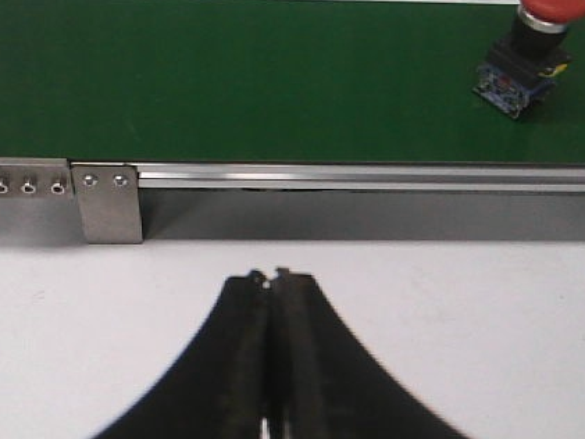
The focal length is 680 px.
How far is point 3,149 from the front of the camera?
34.5cm

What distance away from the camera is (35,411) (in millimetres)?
339

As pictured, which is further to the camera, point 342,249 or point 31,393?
point 342,249

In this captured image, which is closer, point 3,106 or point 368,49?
point 3,106

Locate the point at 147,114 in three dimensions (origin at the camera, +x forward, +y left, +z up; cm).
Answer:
(37.2, 8.0, 5.8)

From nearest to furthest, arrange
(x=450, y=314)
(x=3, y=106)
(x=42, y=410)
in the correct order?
(x=42, y=410) < (x=3, y=106) < (x=450, y=314)

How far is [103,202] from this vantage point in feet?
1.207

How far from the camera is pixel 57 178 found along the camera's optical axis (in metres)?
0.348

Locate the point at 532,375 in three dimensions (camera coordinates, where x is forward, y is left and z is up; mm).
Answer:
(379, -128, -83)

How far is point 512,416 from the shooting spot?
1.194 ft

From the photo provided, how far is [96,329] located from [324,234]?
14.5cm

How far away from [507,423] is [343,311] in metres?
0.099

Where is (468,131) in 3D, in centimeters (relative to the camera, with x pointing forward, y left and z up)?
(38.8, -10.0, 5.0)

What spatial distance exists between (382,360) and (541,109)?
6.86 inches

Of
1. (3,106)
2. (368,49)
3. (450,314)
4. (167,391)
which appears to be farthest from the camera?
(368,49)

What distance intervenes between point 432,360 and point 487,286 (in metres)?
0.062

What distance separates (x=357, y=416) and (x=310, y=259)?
333mm

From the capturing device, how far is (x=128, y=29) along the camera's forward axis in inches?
16.36

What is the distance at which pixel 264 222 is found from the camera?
42.2 centimetres

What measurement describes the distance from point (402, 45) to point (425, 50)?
15mm

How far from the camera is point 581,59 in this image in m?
0.440

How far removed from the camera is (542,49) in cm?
37.0

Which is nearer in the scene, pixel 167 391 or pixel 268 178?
pixel 167 391
